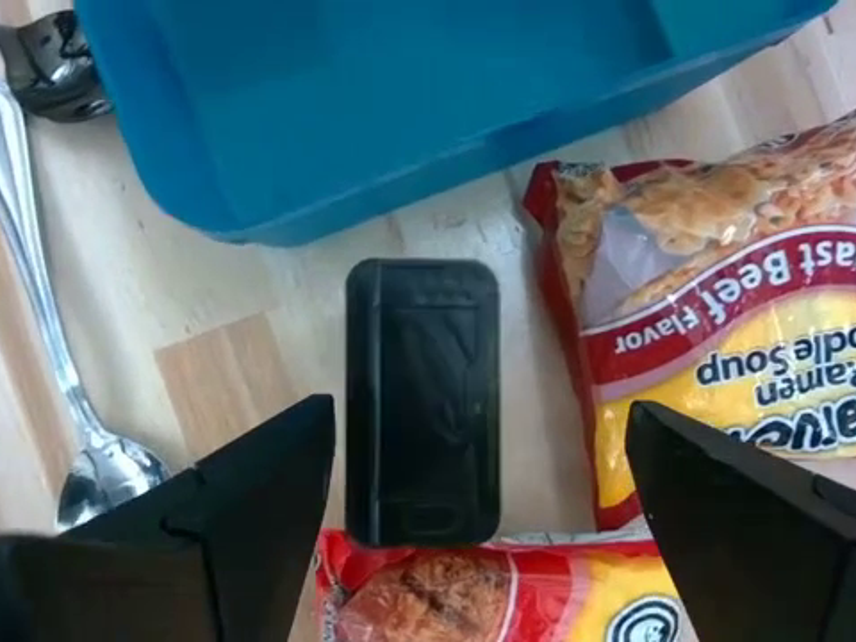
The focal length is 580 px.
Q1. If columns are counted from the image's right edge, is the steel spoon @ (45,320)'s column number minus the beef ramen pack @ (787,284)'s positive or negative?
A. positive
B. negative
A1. A

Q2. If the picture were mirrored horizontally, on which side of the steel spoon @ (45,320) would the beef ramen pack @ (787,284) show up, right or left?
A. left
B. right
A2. A

